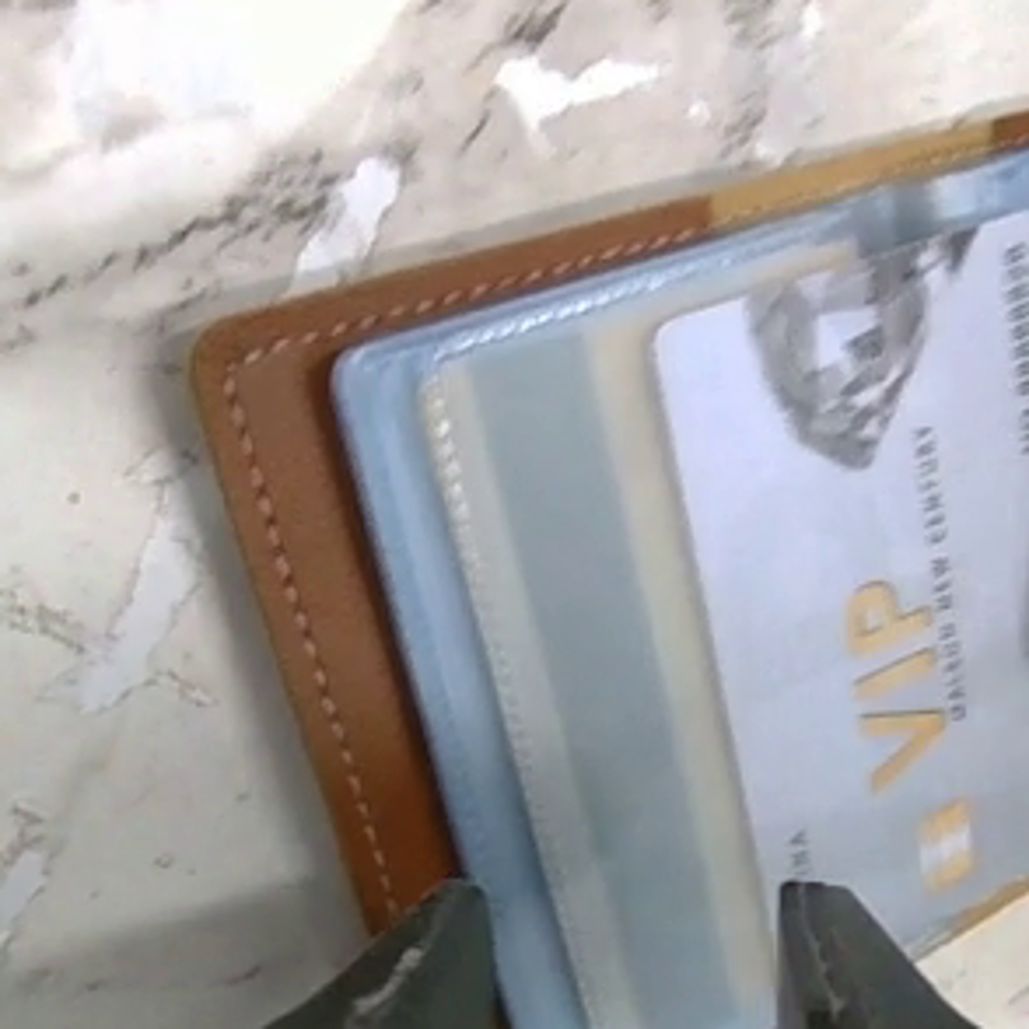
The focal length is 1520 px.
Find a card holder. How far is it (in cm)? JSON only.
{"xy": [260, 355], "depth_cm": 13.9}
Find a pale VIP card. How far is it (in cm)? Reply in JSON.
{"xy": [859, 390], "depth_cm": 17.2}
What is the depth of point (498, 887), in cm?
16.3
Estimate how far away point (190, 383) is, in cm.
13.7
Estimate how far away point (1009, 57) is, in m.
0.184
